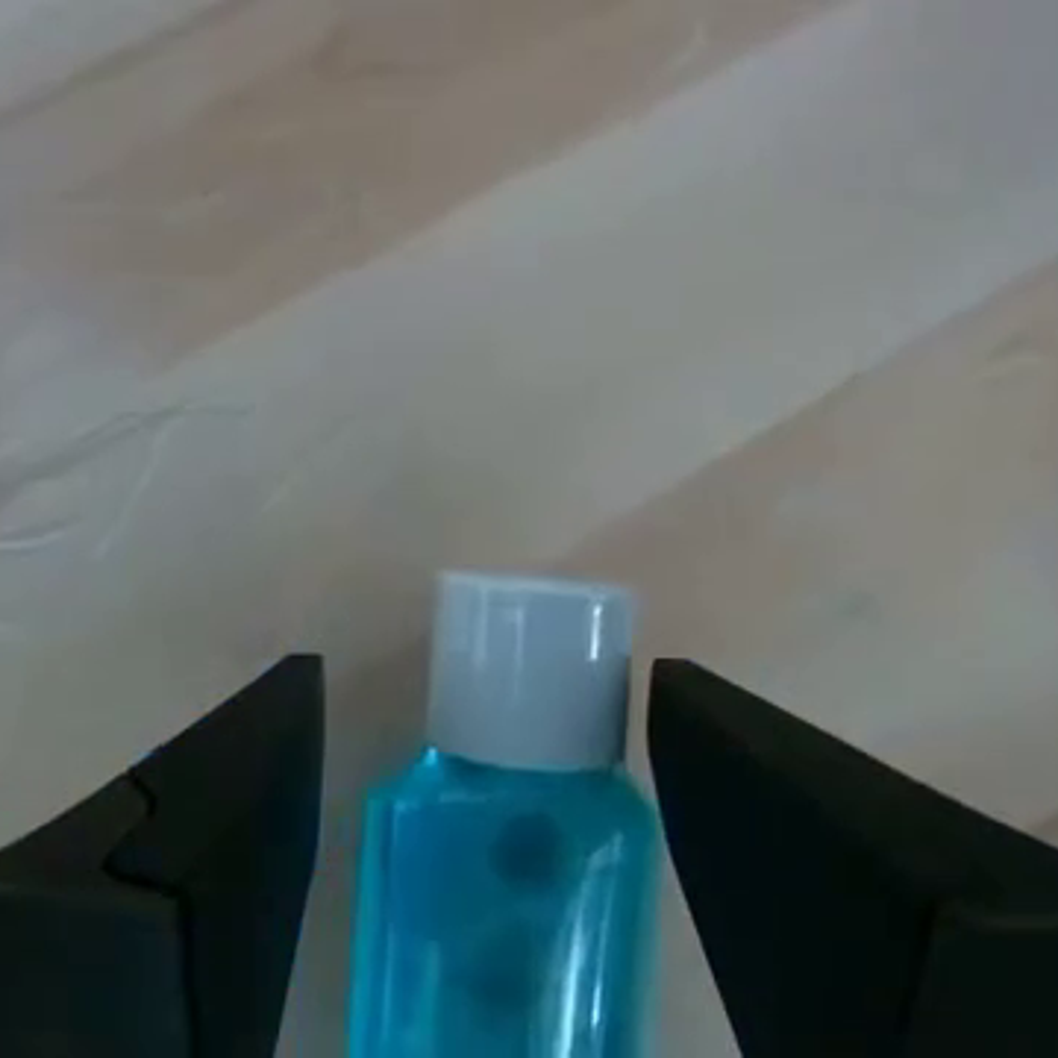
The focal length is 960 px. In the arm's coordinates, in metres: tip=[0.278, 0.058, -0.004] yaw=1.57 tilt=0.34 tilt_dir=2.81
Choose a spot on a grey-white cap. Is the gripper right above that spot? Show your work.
Grey-white cap: pixel (530, 659)
Spot straight below the gripper: (489, 693)
Gap right in the image ≈ 0.002 m
Gap up in the image ≈ 0.006 m
Image right, in the arm's axes = (cos(yaw), sin(yaw)) = (cos(1.57), sin(1.57)) = (0.001, 1.000)
Image up, in the arm's axes = (-sin(yaw), cos(yaw)) = (-1.000, 0.001)
Move = gap right × image right + gap up × image up = 0.002 × (0.001, 1.000) + 0.006 × (-1.000, 0.001) = (-0.006, 0.002) m
Target = tip + move = (0.278, 0.058) + (-0.006, 0.002) = (0.272, 0.060) m
Length of the move = √((-0.006)² + 0.002²) = 0.006 m
Lined up (within 0.02 m)? 0.006 < 0.02, so yes
